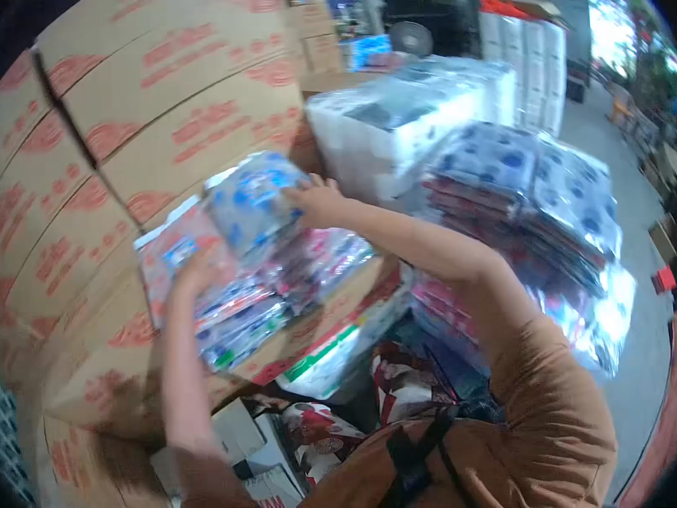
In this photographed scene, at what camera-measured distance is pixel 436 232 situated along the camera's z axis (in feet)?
1.004

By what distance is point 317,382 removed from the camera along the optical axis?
67.5 cm

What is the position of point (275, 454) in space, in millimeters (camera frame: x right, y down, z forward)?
(-157, 515, 504)

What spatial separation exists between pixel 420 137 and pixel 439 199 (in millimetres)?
157

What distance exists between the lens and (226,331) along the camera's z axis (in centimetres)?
45.3

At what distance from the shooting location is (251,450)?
1.769 feet

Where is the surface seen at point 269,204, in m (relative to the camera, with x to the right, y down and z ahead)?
(-0.133, -0.095, 0.486)

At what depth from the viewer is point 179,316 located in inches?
12.05

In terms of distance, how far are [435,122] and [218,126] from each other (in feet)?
1.786

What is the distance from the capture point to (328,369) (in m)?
0.667

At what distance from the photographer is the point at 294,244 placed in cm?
49.6

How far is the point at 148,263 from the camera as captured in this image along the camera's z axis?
473 mm

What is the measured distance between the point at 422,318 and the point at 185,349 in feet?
1.947

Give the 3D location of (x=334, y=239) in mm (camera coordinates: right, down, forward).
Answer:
(-8, -29, 527)

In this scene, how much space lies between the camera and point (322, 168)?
822mm

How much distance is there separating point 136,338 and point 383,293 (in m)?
0.599

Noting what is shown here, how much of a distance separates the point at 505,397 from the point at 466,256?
16.8cm

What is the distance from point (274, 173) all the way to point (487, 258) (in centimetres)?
45.6
